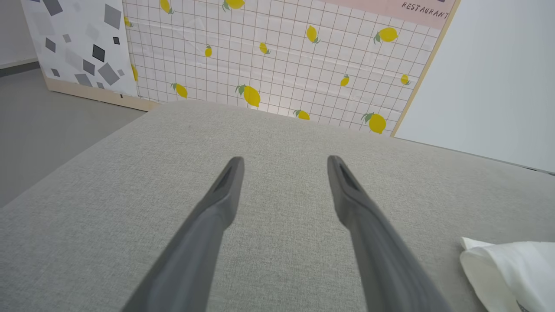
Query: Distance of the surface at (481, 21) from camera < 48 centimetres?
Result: No
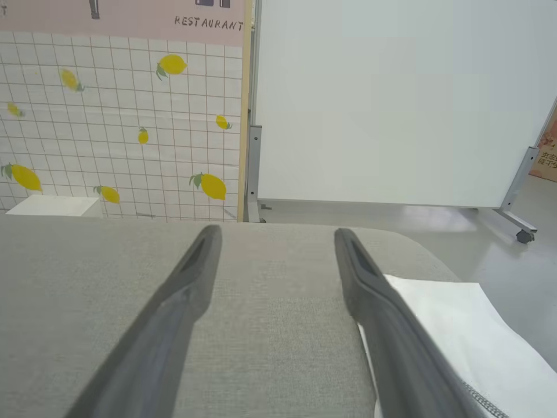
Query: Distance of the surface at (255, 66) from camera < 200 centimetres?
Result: Yes
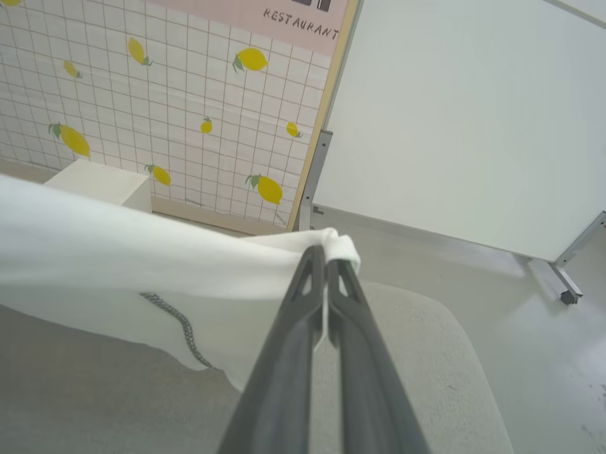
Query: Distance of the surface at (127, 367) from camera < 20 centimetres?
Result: No
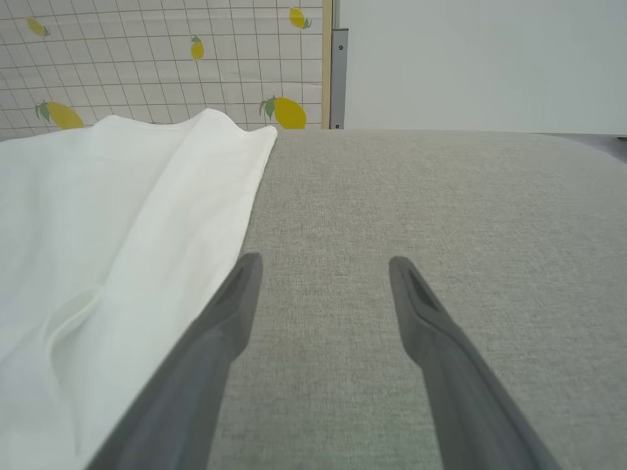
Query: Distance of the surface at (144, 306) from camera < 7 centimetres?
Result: No
